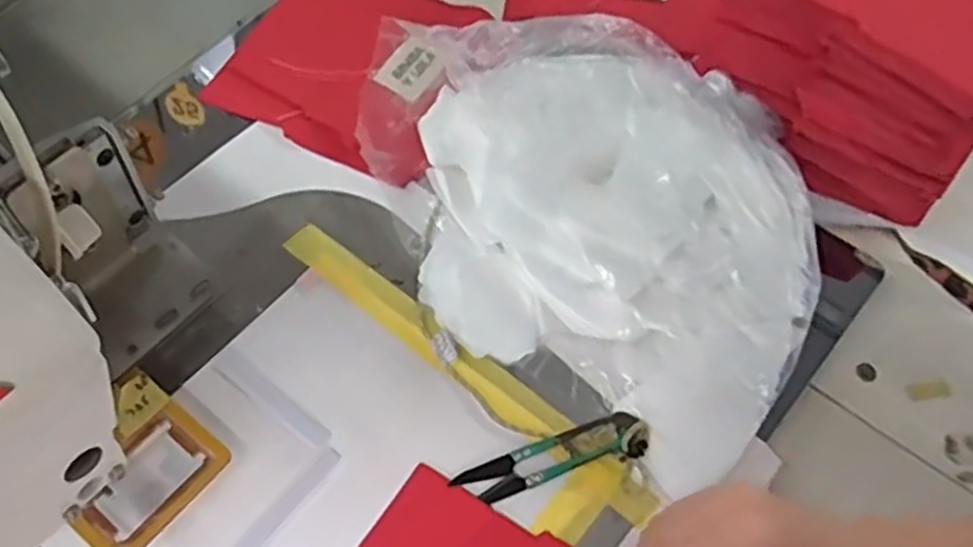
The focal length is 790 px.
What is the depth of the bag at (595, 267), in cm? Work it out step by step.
Endpoints: (375, 44), (797, 359)
Physical span ~ 31.6 cm
Apparent span = sqrt((797 - 375)**2 + (359 - 44)**2) = 527 px
Distance from the camera = focal length * physical span / apparent span = 790 * 31.6 / 527 = 47.4 cm
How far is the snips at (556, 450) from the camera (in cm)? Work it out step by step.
Endpoints: (452, 485), (647, 424)
Physical span ~ 11.0 cm
Apparent span = sqrt((647 - 452)**2 + (485 - 424)**2) = 204 px
Distance from the camera = focal length * physical span / apparent span = 790 * 11.0 / 204 = 42.6 cm
